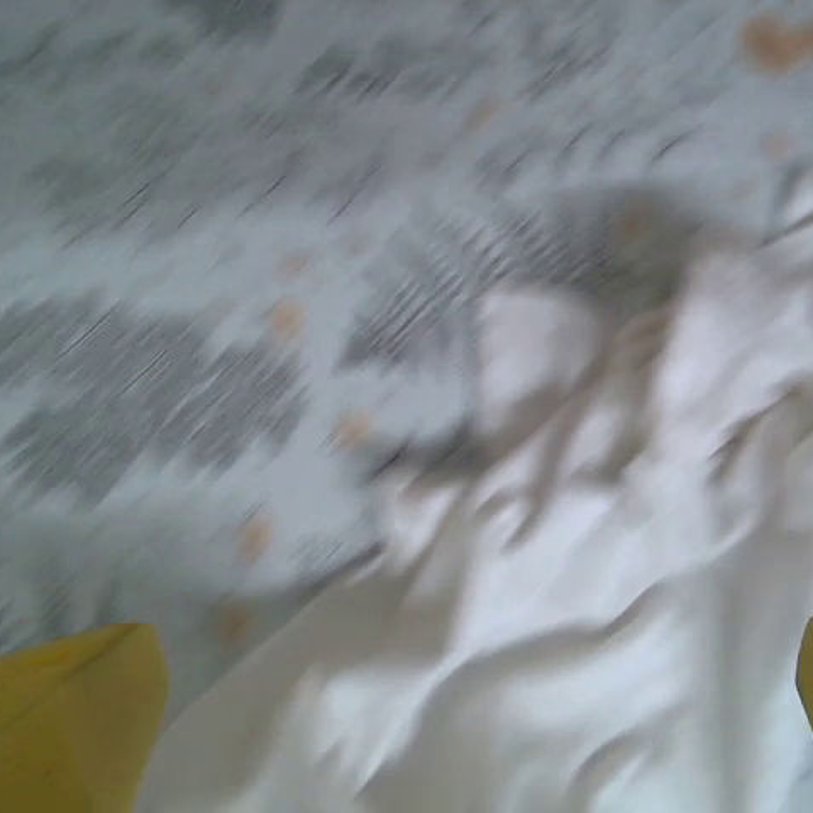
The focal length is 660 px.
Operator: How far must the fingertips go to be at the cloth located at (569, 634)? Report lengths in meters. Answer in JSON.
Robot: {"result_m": 0.227}
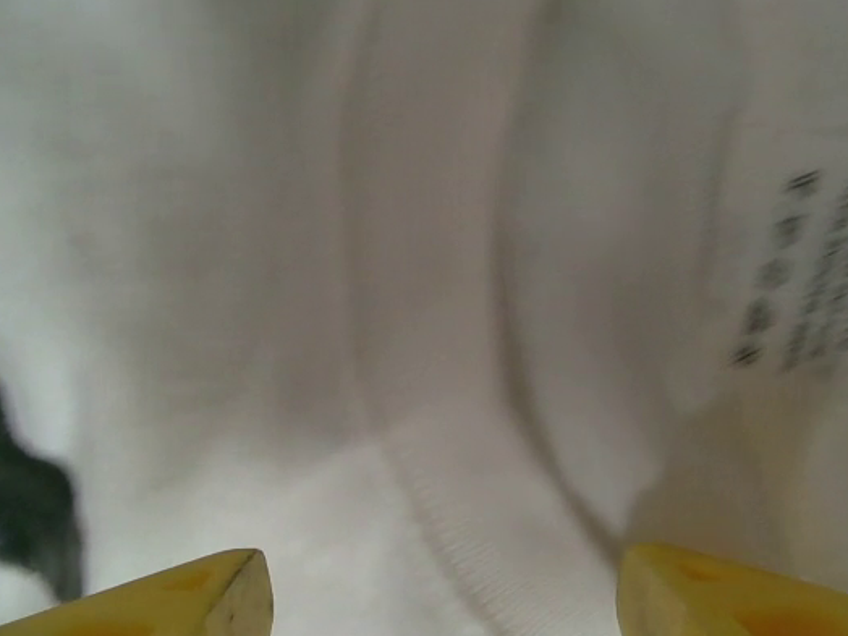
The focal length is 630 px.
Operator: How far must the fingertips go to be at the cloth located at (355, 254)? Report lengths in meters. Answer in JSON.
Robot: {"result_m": 0.050}
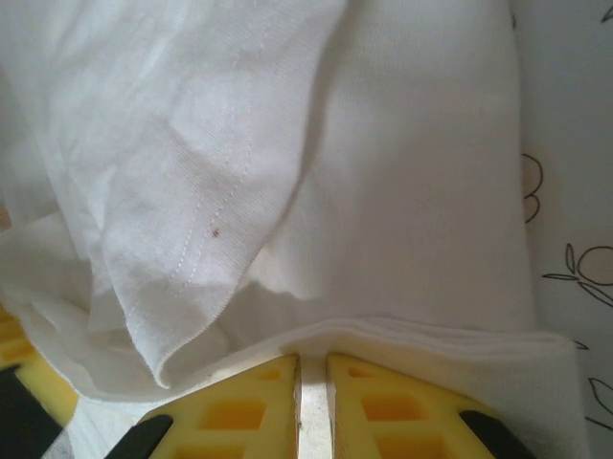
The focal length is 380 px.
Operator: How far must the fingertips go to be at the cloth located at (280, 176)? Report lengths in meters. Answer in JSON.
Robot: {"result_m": 0.049}
